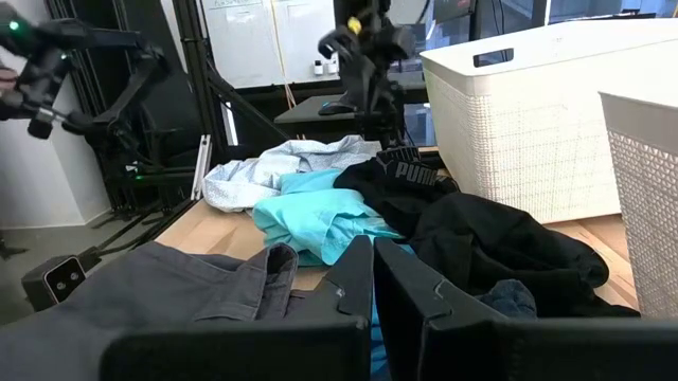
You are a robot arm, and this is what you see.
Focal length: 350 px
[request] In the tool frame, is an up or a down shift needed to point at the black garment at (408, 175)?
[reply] down
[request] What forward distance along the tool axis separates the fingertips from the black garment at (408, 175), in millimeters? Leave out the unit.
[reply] 394
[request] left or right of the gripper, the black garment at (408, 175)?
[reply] right
